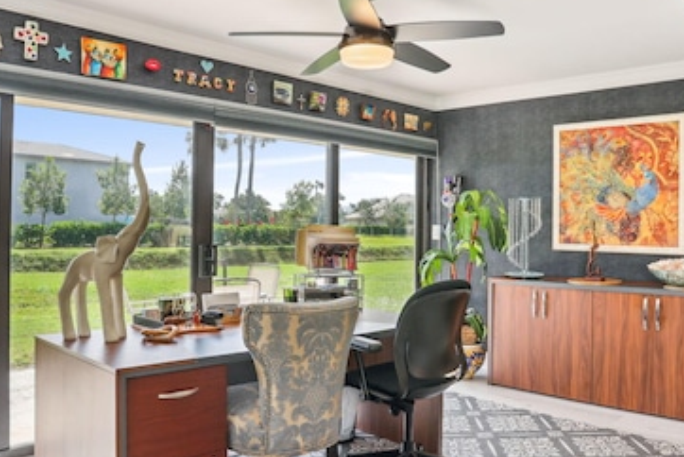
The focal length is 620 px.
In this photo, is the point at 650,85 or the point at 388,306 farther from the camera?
the point at 388,306

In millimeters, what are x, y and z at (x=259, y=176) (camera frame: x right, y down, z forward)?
(-613, -393, 4715)

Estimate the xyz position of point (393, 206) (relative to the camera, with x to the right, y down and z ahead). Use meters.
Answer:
(0.51, -0.21, 5.95)

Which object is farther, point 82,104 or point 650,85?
point 650,85

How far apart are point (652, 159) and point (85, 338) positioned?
4.10 metres

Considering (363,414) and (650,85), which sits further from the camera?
(650,85)

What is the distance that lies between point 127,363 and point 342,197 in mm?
3284

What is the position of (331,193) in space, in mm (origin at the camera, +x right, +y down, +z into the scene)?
(-81, -297, 5278)

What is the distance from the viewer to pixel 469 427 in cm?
394

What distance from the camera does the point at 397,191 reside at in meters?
5.99

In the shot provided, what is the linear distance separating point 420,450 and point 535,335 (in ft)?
5.96

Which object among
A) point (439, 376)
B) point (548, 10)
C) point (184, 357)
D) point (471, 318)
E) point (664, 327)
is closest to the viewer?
point (184, 357)

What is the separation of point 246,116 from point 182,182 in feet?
2.16

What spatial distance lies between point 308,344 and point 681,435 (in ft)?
9.10

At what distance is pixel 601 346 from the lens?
14.5 ft

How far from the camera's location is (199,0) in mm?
3454

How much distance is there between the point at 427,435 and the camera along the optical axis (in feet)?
11.2

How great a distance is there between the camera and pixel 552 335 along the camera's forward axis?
4.68m

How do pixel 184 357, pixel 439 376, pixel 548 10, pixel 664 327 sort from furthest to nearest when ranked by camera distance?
pixel 664 327
pixel 548 10
pixel 439 376
pixel 184 357

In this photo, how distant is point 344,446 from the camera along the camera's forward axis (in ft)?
11.8

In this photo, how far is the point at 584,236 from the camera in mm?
5027

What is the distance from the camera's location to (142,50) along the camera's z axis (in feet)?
12.8

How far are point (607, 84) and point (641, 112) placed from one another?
355 mm
